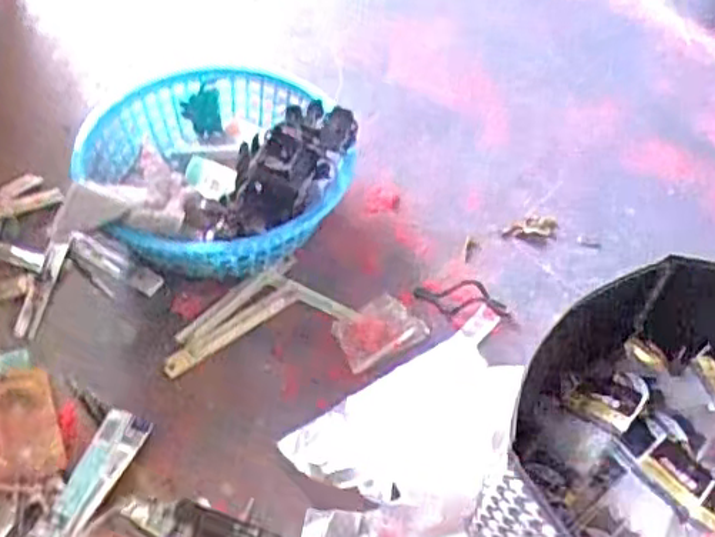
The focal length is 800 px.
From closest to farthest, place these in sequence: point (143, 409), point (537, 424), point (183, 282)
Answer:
point (537, 424), point (143, 409), point (183, 282)

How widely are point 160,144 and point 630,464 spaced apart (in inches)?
27.50

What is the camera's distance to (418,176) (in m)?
1.269

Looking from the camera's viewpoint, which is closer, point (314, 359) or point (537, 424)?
point (537, 424)

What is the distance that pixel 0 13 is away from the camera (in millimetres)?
1164

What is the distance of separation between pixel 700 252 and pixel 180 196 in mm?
653

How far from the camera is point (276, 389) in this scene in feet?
2.865

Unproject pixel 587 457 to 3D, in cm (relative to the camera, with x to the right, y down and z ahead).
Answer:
(20.5, 16.9, 71.3)

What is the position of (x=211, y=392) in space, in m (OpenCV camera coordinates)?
(-0.158, 0.134, 0.859)

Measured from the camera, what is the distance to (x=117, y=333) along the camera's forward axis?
2.911ft

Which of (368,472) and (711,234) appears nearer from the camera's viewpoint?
(368,472)

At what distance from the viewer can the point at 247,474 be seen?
79.2 cm

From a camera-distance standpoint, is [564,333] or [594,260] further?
[594,260]

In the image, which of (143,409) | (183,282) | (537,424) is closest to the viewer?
(537,424)

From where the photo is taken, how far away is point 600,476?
0.707 m

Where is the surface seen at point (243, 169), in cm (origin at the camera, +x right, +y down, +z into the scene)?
(-12.4, -10.8, 86.3)

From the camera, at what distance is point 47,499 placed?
76.4cm

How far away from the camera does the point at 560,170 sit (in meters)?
1.088

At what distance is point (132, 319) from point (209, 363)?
0.340 ft

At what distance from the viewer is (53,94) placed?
1.158 metres

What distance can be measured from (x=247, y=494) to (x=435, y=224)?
0.409 m

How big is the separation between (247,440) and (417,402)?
0.183m

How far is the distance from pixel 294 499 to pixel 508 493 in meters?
0.234
